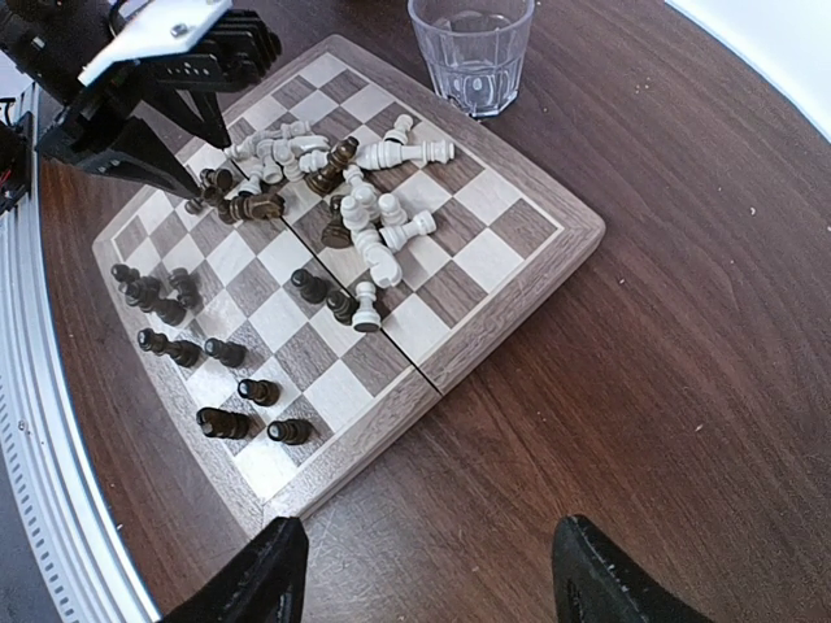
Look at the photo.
(1) The board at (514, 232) — how far ahead of the fingertips along the approach axis?
A) 417mm
B) 191mm
Solution: B)
(2) Align with the white pawn at (368, 318): left or right?
A) left
B) right
Solution: A)
(3) In gripper-forward terms, how far away is the dark pawn at (229, 353) from the tips?
A) 149mm
B) 68mm
Solution: A)
(4) Where does the dark pawn at (229, 353) sit, left or right, with respect to the gripper?
A) left
B) right
Solution: A)
(5) How far in the gripper's pointing direction does the white pawn at (368, 318) lie beyond the fingertips?
A) 278mm
B) 150mm
Solution: B)
(6) is the board more right than the gripper fingers
A) No
B) Yes
Solution: B)
